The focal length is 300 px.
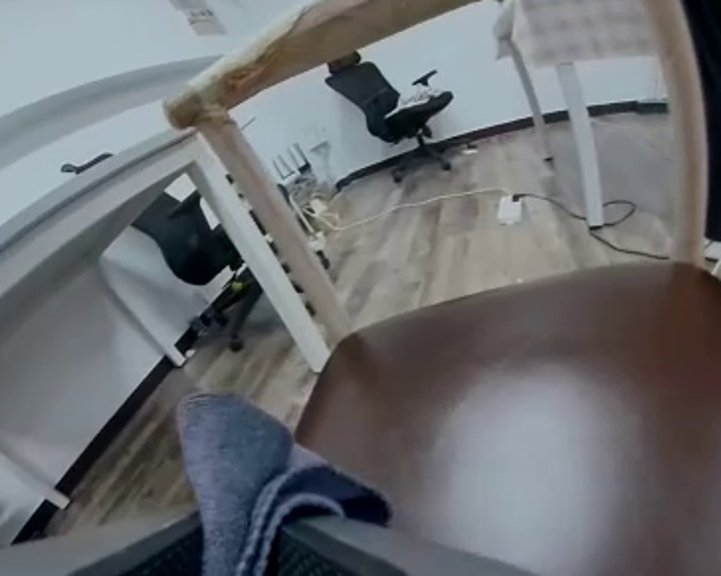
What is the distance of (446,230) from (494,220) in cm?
20.1

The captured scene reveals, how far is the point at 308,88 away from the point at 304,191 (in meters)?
1.287

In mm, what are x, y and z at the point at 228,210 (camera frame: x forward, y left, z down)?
(637, 280, -184)

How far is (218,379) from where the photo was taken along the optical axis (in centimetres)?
106.2

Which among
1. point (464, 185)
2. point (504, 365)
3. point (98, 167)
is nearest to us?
point (504, 365)

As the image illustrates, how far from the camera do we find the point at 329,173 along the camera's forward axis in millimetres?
2922

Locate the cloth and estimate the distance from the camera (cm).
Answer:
(244, 513), 6.6 cm

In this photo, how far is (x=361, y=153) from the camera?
2977 millimetres

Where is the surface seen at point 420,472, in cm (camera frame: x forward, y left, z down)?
(16.1, -4.2, 10.3)

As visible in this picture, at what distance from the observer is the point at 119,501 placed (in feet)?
2.015

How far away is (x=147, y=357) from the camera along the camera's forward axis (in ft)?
3.886

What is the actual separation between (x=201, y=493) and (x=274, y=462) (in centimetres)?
2.5

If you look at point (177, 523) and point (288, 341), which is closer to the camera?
point (177, 523)

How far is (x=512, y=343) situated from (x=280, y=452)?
0.639 ft

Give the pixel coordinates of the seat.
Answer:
(577, 432)

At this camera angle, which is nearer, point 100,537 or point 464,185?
point 100,537

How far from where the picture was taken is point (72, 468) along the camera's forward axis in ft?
2.335

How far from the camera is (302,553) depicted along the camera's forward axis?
0.062 meters

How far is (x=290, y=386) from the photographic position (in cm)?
88.8
